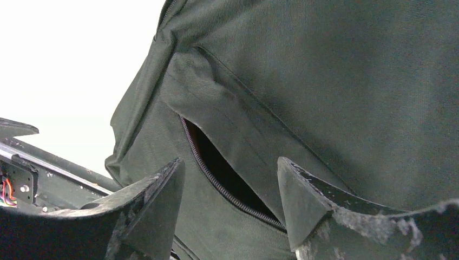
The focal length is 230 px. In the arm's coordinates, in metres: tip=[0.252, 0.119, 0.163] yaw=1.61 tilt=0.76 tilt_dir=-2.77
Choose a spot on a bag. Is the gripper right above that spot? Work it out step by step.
Bag: pixel (336, 76)
Going straight down, the gripper lands at: (242, 150)
Offset right in the picture ≈ 0.065 m
Offset up in the picture ≈ 0.055 m
Picture right, in the arm's axes = (cos(yaw), sin(yaw)) = (cos(1.61), sin(1.61)) = (-0.039, 0.999)
Picture up, in the arm's axes = (-sin(yaw), cos(yaw)) = (-0.999, -0.039)
Move = offset right · picture right + offset up · picture up = 0.065 · (-0.039, 0.999) + 0.055 · (-0.999, -0.039) = (-0.057, 0.063) m
Goal = tip + move = (0.252, 0.119) + (-0.057, 0.063) = (0.195, 0.182) m
Length of the move = √((-0.057)² + 0.063²) = 0.085 m
Lined up (within 0.02 m)? 0.085 ≥ 0.02, so no
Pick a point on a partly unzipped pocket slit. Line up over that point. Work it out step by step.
Partly unzipped pocket slit: pixel (216, 162)
Going straight down, the gripper lands at: (242, 150)
Offset right in the picture ≈ -0.019 m
Offset up in the picture ≈ -0.009 m
Picture right, in the arm's axes = (cos(yaw), sin(yaw)) = (cos(1.61), sin(1.61)) = (-0.039, 0.999)
Picture up, in the arm's axes = (-sin(yaw), cos(yaw)) = (-0.999, -0.039)
Move = offset right · picture right + offset up · picture up = -0.019 · (-0.039, 0.999) + (-0.009) · (-0.999, -0.039) = (0.010, -0.019) m
Goal = tip + move = (0.252, 0.119) + (0.010, -0.019) = (0.262, 0.100) m
Length of the move = √(0.010² + (-0.019)²) = 0.021 m
Lined up before the move (within 0.02 m)? 0.021 ≥ 0.02, so no
